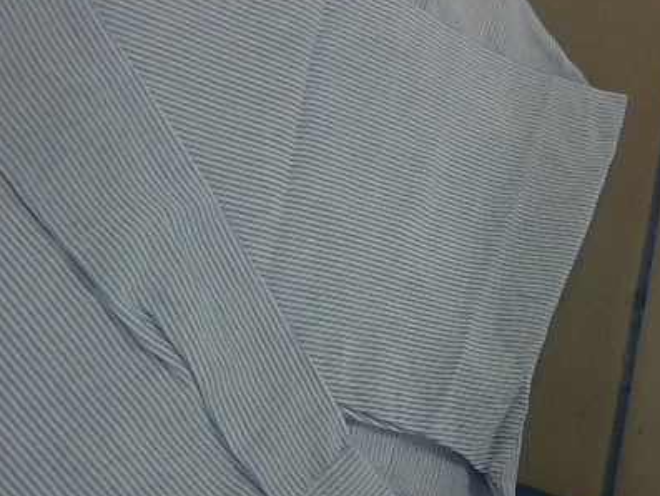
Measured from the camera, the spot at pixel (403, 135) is 36.6 cm away.
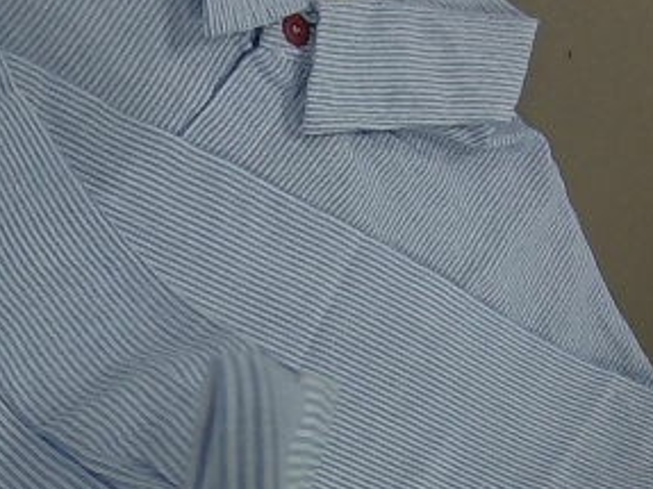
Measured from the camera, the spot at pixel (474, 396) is 45.4 cm away.
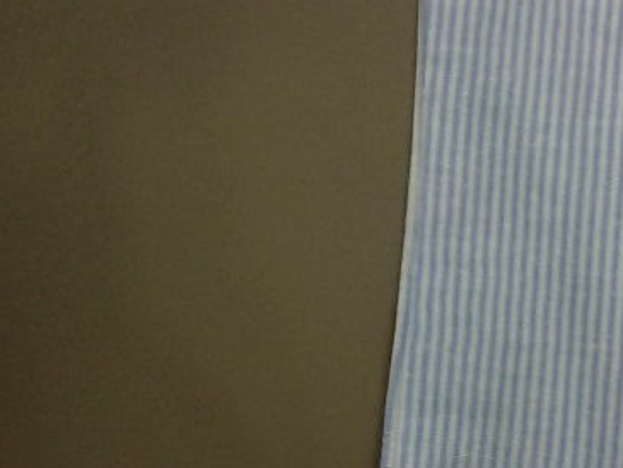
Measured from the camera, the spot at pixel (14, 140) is 16.4 cm away.
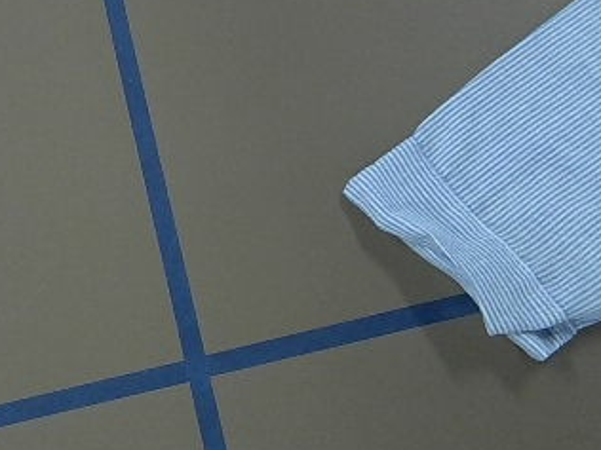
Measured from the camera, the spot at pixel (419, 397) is 41.3 cm away.
